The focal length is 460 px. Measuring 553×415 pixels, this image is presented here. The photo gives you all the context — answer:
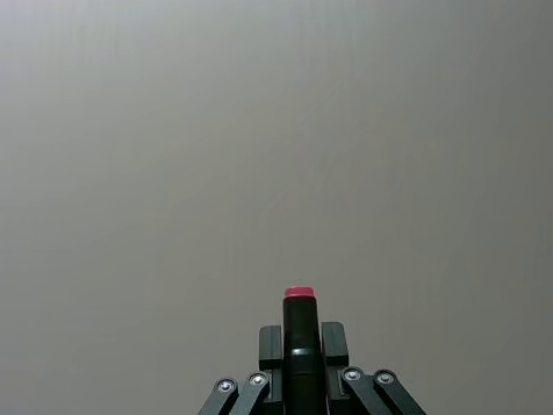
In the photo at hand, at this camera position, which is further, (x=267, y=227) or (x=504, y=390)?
(x=267, y=227)

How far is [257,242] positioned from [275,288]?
0.118ft

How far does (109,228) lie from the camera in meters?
0.373

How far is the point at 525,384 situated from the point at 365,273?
4.39 inches

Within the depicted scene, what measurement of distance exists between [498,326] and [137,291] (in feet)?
0.833

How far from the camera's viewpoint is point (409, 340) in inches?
11.19

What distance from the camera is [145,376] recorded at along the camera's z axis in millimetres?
338

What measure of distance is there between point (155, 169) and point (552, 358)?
30.4 centimetres

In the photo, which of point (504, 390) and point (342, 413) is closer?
point (342, 413)

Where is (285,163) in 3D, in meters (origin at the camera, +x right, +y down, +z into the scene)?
(0.007, -0.032, 0.335)

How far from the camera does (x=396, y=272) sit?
0.966 feet

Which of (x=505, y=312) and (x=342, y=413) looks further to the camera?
(x=505, y=312)

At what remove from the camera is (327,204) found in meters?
0.319

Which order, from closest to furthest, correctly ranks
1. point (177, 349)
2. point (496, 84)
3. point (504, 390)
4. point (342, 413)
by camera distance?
point (342, 413)
point (504, 390)
point (496, 84)
point (177, 349)

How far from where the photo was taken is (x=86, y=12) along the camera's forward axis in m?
0.428

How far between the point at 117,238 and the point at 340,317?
18.8cm

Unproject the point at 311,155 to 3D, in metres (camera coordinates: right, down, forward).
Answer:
(0.026, -0.038, 0.329)

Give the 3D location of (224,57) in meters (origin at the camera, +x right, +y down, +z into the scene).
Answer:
(-0.042, -0.121, 0.369)

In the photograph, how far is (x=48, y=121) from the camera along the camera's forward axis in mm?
417

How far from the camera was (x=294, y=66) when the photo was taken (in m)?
0.347

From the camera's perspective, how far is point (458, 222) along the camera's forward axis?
11.33 inches

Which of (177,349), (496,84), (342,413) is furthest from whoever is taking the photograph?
(177,349)

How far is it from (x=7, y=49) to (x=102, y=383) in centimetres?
33.3
